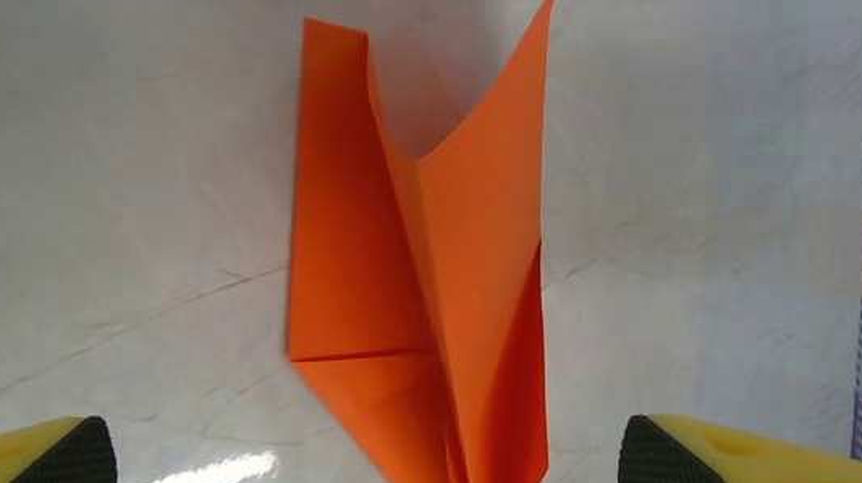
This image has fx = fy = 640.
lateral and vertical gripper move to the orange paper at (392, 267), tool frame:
0.9 centimeters right and 2.9 centimeters down
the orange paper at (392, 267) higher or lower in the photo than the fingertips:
higher
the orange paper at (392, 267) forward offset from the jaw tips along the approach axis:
9.8 centimeters
